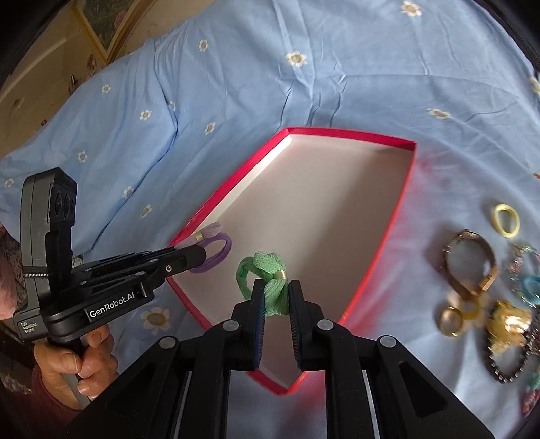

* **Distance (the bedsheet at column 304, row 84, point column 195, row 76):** 393 millimetres
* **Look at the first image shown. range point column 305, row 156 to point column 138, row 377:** 305 millimetres
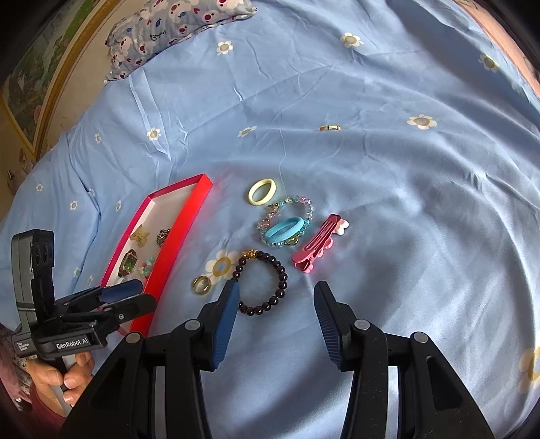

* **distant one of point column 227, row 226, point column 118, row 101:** Point column 118, row 101
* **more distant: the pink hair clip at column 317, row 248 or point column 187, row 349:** The pink hair clip at column 317, row 248
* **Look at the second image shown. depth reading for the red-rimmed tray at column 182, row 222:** 287 millimetres
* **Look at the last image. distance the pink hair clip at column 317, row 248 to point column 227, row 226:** 130 millimetres
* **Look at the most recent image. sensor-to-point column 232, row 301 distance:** 101 millimetres
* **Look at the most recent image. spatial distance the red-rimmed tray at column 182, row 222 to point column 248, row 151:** 165 millimetres
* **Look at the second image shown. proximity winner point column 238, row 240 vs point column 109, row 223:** Point column 238, row 240
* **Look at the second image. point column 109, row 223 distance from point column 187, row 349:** 808 millimetres
